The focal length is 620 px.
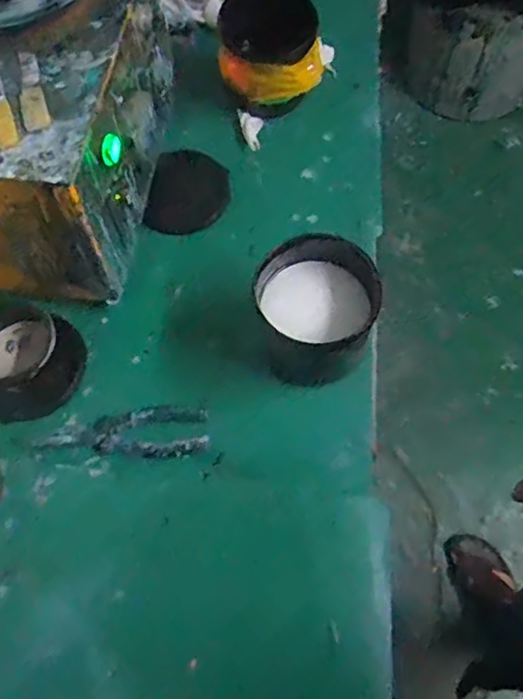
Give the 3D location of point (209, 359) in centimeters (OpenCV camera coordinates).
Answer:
(-5.8, 1.0, 68.6)

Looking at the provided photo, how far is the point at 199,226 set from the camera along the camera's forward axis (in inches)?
30.06

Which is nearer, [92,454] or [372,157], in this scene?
[92,454]

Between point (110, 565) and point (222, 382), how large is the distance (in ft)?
0.68

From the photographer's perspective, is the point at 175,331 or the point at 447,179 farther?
the point at 447,179

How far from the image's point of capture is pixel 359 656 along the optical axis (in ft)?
1.86

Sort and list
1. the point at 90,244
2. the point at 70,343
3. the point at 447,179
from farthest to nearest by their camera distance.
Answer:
the point at 447,179, the point at 70,343, the point at 90,244

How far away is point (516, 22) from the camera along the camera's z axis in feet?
4.35

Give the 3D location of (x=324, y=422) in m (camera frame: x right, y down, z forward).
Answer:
(0.065, 0.074, 0.643)

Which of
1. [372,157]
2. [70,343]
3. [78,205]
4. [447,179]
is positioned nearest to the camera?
[78,205]

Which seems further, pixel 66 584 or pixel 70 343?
pixel 70 343

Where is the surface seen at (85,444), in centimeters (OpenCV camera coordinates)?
(-18.1, 9.6, 64.4)

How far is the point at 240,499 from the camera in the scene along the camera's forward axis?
24.37 inches

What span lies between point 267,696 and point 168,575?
133mm

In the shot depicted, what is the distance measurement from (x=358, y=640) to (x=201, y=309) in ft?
1.20

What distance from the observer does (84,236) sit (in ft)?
1.94

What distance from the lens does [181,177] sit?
778mm

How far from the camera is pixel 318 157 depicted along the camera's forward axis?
790 millimetres

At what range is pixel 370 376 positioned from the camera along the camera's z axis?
0.66m

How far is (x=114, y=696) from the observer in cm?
55.4

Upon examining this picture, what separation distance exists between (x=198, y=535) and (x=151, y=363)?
193mm

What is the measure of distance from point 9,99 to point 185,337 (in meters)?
0.30

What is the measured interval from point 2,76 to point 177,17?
431 millimetres
